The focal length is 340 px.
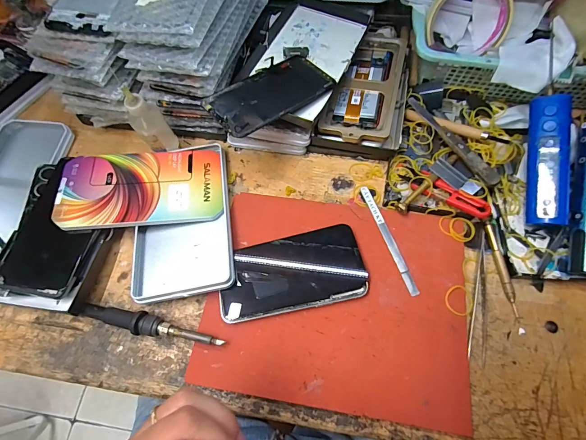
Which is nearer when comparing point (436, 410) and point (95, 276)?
point (436, 410)

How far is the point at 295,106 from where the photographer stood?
353mm

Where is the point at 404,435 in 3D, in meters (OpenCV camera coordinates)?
(0.096, 0.186, 0.290)

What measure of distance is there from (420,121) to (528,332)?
247 mm

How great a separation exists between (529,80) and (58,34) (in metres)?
0.491

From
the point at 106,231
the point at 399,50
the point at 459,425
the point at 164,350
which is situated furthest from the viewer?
the point at 399,50

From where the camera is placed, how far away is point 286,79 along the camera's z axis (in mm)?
375

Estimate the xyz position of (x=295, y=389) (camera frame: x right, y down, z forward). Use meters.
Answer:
(0.003, 0.153, 0.302)

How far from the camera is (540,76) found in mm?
355

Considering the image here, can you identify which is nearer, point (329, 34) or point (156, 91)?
point (156, 91)

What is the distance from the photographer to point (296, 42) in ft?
1.337

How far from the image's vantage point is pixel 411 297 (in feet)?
1.090

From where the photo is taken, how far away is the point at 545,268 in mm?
338

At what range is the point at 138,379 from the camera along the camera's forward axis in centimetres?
31.5

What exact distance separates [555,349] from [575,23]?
335mm

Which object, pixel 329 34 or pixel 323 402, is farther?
pixel 329 34

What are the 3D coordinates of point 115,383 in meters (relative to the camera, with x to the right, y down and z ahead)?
(-0.167, 0.154, 0.315)

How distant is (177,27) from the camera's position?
310 millimetres

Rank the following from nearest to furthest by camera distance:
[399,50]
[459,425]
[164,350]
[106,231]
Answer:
[459,425] → [164,350] → [106,231] → [399,50]

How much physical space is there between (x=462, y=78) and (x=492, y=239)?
0.196 m

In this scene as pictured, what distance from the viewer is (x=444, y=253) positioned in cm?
34.5

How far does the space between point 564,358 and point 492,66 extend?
0.299 m

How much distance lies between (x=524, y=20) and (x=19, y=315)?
0.632 m
